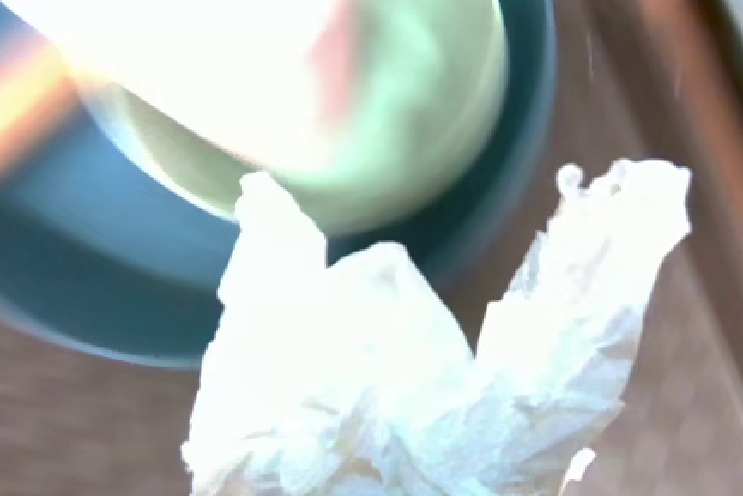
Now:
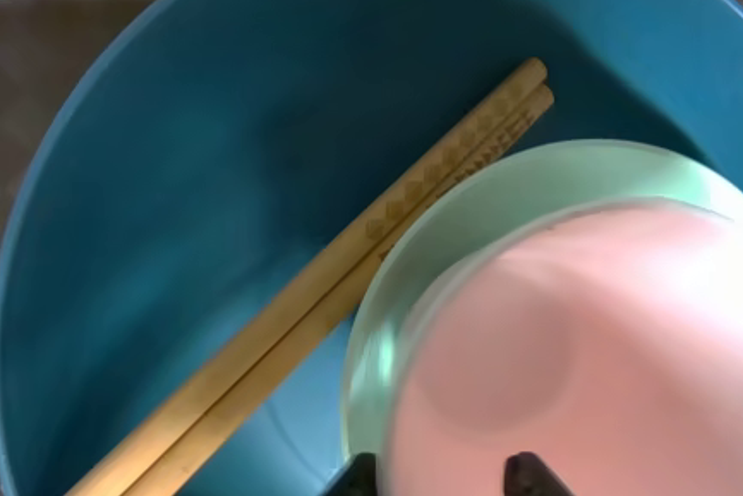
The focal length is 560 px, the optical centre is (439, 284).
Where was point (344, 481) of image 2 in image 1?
on the gripper
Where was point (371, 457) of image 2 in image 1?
on the gripper
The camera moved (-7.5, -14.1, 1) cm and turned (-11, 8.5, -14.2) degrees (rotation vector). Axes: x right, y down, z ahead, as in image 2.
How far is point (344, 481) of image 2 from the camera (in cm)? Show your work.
Match in image 1: it moves with the camera, so can't triangulate
Depth: about 8.1 cm
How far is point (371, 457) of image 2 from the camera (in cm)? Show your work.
Match in image 1: it moves with the camera, so can't triangulate
Depth: about 9.1 cm
